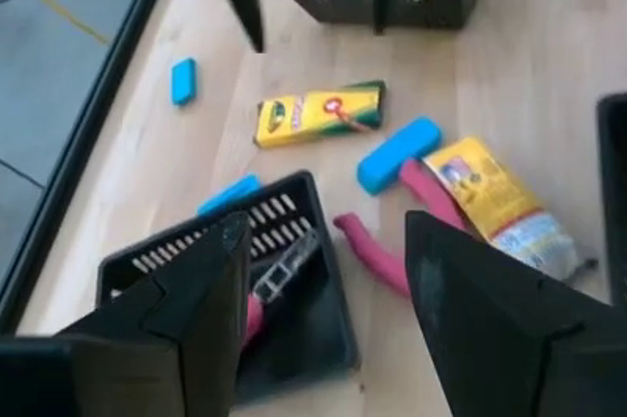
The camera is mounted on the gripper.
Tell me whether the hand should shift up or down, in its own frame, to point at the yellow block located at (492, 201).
Down.

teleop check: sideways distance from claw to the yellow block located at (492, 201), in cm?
Right: 10.2 cm.

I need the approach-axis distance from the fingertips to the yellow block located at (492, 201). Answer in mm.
142 mm.

